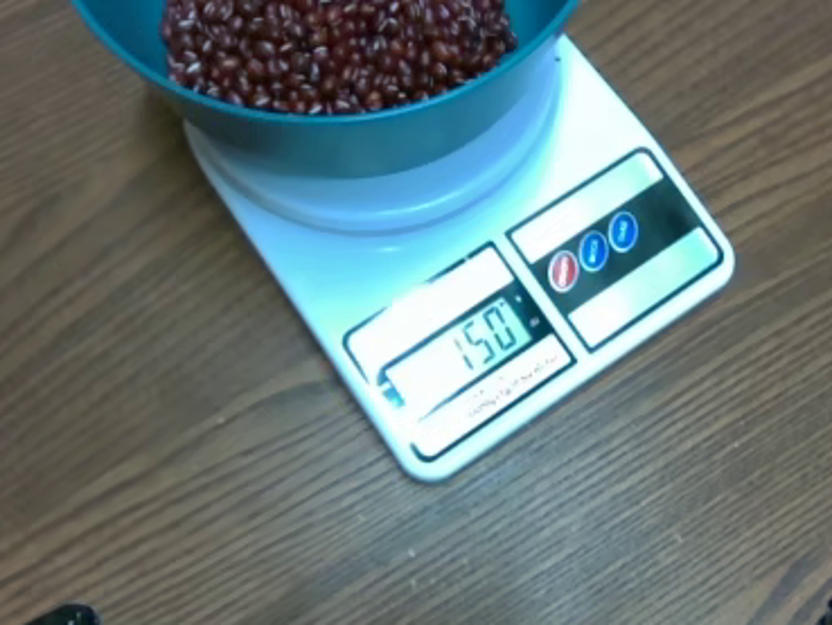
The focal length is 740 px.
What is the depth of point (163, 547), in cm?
26.4
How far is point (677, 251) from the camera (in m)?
0.280
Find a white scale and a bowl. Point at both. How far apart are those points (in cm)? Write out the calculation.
White scale: at (481, 271), depth ≈ 27.1 cm
Bowl: at (377, 143), depth ≈ 21.4 cm
Difference in the image plane ≈ 4.3 cm
Depth difference = 27.1 - 21.4 = 5.7 cm
Total distance = √(difference in the image plane² + depth difference²) = √(4.3² + 5.7²) = 7.1 cm
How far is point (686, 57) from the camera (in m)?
0.322
